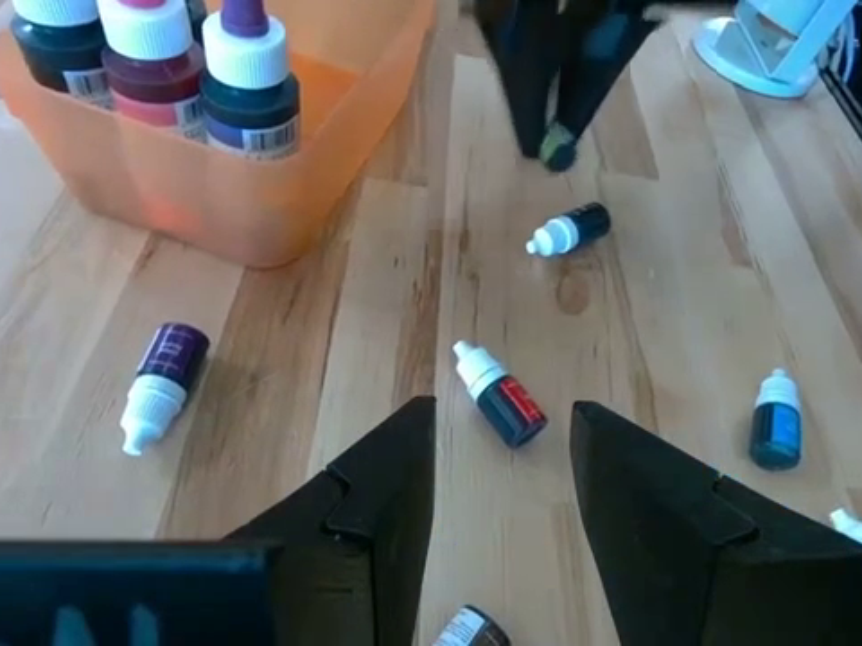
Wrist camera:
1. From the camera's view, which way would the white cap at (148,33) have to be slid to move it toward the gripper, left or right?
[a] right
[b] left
[a] right
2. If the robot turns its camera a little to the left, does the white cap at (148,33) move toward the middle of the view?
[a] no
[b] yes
[b] yes
